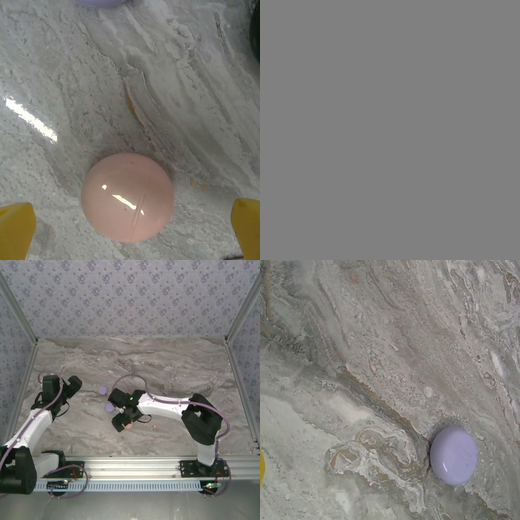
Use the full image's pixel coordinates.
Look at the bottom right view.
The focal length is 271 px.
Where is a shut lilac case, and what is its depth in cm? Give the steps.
Position in the image: (452, 455)
Edges: (453, 426), (453, 485)
Size in pixels = 485 - 426 = 59 px
Actual size ≈ 4.9 cm
Depth = focal length * actual size / size in pixels = 271 * 4.9 / 59 = 22.5 cm
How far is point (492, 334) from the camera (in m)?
0.322
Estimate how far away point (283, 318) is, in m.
0.189
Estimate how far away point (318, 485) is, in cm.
18.4
